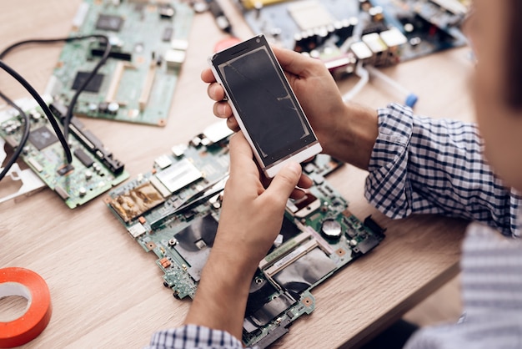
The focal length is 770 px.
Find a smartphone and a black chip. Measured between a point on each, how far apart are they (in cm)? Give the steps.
Smartphone: at (263, 104), depth: about 71.6 cm
Black chip: at (91, 84), depth: about 82.6 cm
Difference in the image plane: about 18.8 cm
Depth difference = 82.6 - 71.6 = 11.0 cm
Straight-line distance = sqrt(difference in the image plane^2 + depth difference^2) = sqrt(18.8^2 + 11.0^2) = 21.8 cm
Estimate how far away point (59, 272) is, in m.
0.70
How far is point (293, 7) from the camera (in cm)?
95.1
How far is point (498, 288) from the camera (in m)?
0.55
